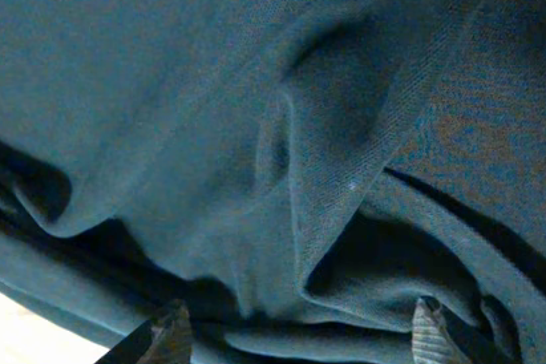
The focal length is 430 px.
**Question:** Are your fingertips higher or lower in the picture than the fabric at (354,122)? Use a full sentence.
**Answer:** The fingertips are lower in the picture.

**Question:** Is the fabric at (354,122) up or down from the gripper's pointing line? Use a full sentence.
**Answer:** In the gripper frame, pointing straight at the fabric at (354,122) requires the gripper to move up.

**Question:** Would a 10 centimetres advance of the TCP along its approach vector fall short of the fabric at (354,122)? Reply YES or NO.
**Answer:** NO

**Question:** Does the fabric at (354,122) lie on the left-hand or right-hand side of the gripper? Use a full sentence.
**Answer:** With respect to the fingers, the fabric at (354,122) is located on the right.

